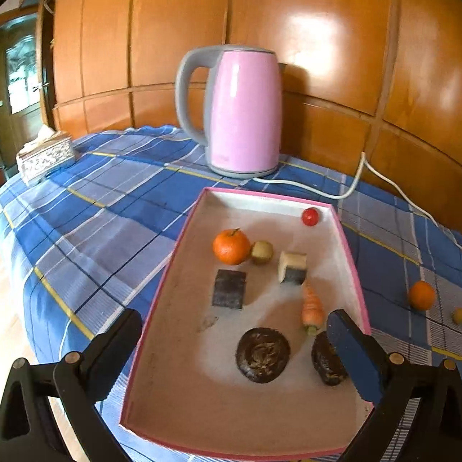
Operator: If the only one of the cherry tomato at 310,217 and the carrot left unmoved is the one nearest the lens, is the cherry tomato at 310,217 left unmoved?
Robot: No.
Operator: Treating the picture as a map oriented with south at the top, which is further south: the carrot or the pink kettle?
Robot: The pink kettle.
Operator: If the dark block at 229,289 is tapped gently on its left side as the camera sees it, so it shifts a bit, are the carrot and the dark block at 229,289 closer together or further apart afterwards?
Robot: Closer together.
Operator: Printing this photo line by line beginning at the top, would the dark block at 229,289 start printing earlier than the pink kettle?
Robot: No.
Operator: To guide a person at the camera from the carrot to the dark block at 229,289, do I say go left or right?
Robot: Left.
